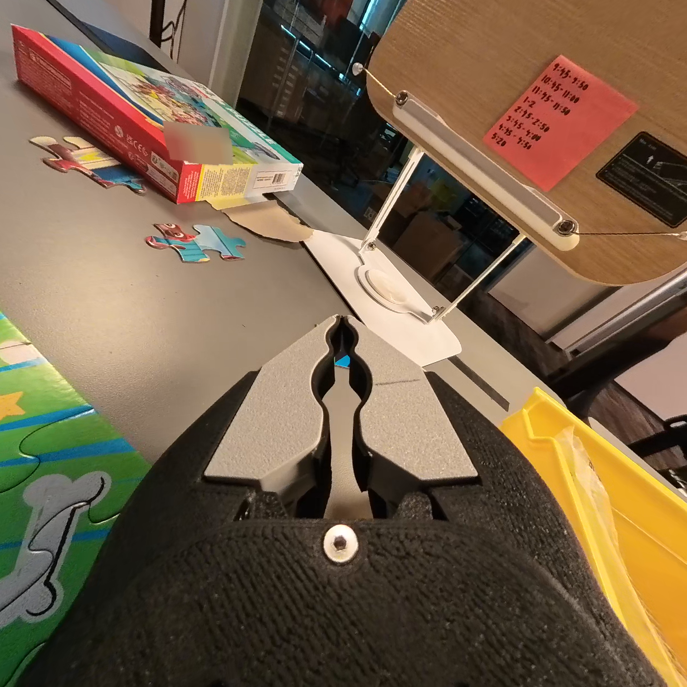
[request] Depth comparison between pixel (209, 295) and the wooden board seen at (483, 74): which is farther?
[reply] The wooden board seen at (483, 74)
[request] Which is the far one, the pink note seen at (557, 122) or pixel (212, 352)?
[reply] The pink note seen at (557, 122)
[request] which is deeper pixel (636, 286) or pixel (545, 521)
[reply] Pixel (636, 286)
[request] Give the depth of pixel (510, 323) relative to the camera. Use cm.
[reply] 330.2 centimeters
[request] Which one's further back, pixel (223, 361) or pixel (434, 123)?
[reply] Pixel (434, 123)
